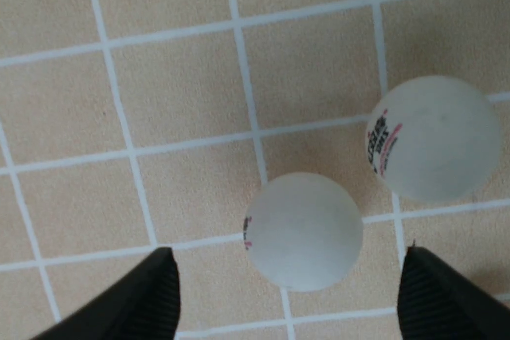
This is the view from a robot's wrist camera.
1. For a two-finger grasp, how wide is the white ball at (304, 226)?
(A) 0.080 m
(B) 0.055 m
(C) 0.117 m
(D) 0.038 m
(D) 0.038 m
2. What depth does the camera see the white ball at (304, 226) at?
(A) 0.063 m
(B) 0.132 m
(C) 0.273 m
(B) 0.132 m
